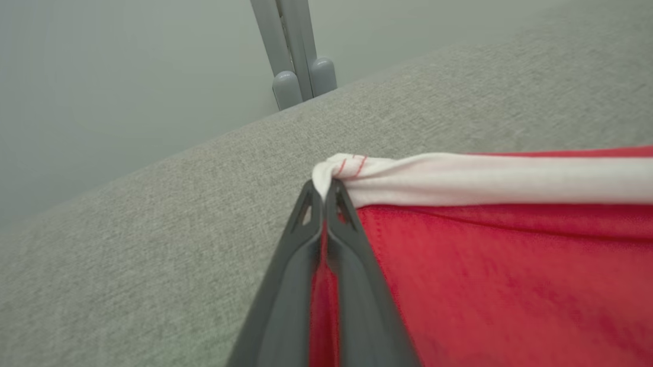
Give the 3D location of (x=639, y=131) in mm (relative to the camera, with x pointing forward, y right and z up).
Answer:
(116, 128, 21)

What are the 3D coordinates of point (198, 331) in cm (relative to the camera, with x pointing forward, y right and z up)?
(9.0, -4.0, -4.7)

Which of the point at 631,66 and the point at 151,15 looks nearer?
the point at 631,66

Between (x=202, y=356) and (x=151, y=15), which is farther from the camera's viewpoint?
(x=151, y=15)

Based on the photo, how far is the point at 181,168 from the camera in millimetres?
153

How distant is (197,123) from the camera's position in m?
0.41

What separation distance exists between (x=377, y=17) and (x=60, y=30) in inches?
15.50

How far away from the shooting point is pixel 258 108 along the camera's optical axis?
0.44 meters

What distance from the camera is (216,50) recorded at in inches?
14.09

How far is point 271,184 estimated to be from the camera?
12.9 centimetres

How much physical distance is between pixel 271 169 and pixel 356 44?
374mm

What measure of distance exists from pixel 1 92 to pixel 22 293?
0.32 meters

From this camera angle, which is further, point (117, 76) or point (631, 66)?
point (117, 76)

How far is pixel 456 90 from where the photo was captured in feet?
0.51

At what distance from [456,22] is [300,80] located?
0.29 m

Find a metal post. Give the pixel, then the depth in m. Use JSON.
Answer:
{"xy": [290, 46], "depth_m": 0.401}

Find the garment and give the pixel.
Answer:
(528, 288)

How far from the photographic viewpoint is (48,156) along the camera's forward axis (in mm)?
346

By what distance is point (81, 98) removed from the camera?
0.32 meters
